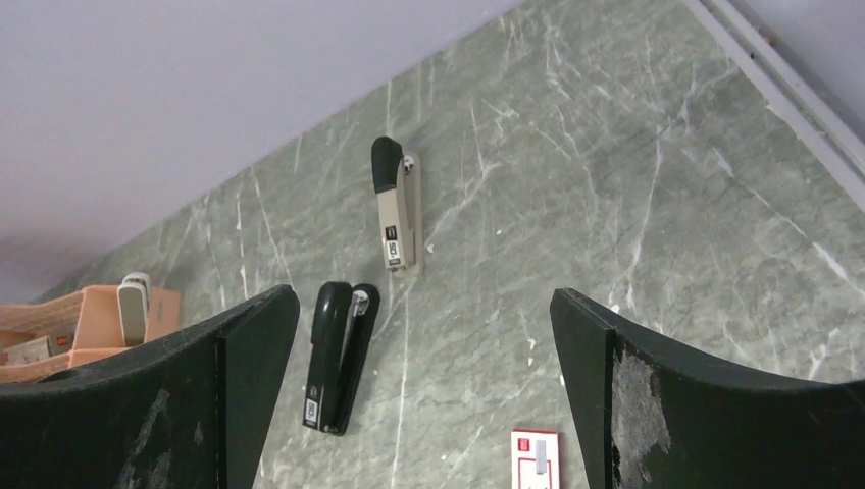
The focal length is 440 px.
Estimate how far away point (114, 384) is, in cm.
7.2
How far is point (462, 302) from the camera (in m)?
0.442
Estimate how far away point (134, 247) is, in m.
0.707
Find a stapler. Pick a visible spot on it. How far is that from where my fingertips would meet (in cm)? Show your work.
Where the fingertips would meet: pixel (423, 298), depth ≈ 14.9 cm
Stapler: pixel (347, 306), depth ≈ 44.4 cm
Forward = object depth - fingertip depth = 44.4 - 14.9 = 29.5 cm
Right of the fingertips ≈ -8.8 cm
Down from the fingertips ≈ 4.5 cm
Distance = √(forward² + right² + down²) = √(29.5² + (-8.8)² + 4.5²) = 31.1 cm
